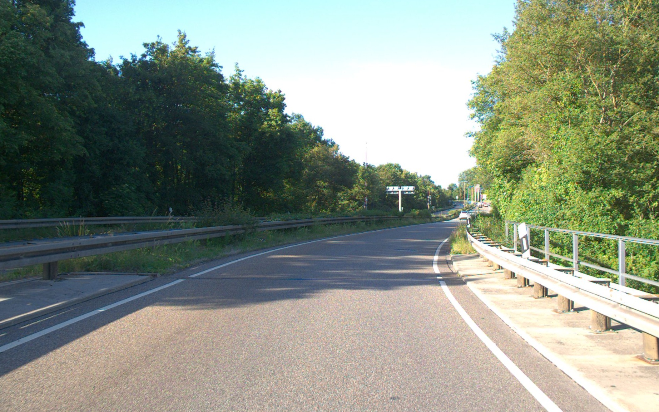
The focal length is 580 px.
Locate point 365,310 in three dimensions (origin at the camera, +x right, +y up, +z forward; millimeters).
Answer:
(538, -1482, 8624)

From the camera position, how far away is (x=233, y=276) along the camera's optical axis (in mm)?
11752

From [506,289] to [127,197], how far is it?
2562 cm

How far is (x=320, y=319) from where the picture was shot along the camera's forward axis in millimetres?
7781

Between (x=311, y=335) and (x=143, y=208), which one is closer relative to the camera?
(x=311, y=335)

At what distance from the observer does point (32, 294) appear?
27.4 feet

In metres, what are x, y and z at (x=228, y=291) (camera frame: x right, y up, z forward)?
(-1.73, -1.39, 9.93)

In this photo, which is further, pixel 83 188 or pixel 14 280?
pixel 83 188

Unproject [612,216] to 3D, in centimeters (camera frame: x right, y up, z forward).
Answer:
(794, -28, 1611)

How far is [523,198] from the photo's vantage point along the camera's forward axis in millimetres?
22280

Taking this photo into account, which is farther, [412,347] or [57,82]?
[57,82]

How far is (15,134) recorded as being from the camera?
23.4 metres

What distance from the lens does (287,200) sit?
2387 inches

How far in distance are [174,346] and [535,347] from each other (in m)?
4.01

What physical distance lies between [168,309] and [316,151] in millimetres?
61158

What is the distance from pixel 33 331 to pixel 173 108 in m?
30.5

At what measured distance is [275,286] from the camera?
10.5 m

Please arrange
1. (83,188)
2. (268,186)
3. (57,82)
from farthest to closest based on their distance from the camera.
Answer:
(268,186) > (83,188) > (57,82)

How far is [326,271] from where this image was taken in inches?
525

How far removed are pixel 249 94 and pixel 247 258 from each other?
37.7 m

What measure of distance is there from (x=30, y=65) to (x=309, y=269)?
51.0ft

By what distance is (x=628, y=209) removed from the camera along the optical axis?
729 inches

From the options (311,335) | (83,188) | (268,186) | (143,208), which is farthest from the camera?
(268,186)
